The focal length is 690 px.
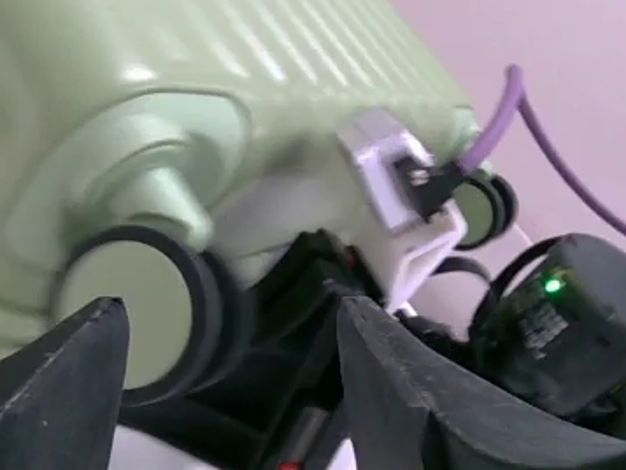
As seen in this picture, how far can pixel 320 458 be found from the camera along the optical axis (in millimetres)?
279

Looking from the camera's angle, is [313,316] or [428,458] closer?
[428,458]

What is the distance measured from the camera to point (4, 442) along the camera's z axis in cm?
7.7

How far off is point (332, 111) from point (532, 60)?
487 millimetres

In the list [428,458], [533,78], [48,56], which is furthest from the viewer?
[533,78]

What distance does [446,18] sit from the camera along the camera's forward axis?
751mm

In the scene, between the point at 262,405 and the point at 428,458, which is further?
the point at 262,405

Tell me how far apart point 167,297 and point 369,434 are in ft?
0.351

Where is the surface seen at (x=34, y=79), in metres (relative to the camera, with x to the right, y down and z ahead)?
(-0.094, -0.052, 0.219)

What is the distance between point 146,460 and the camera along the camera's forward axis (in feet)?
1.312

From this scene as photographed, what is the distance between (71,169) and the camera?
0.223 m

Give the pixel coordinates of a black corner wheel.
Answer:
(139, 313)

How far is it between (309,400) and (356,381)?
14.5 centimetres

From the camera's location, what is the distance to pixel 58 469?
3.85 inches

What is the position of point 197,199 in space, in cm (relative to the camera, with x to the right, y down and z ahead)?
(-4.5, -1.4, 25.5)

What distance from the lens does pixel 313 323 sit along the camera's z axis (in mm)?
272

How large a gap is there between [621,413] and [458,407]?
235 millimetres

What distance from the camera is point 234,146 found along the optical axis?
25.5 centimetres
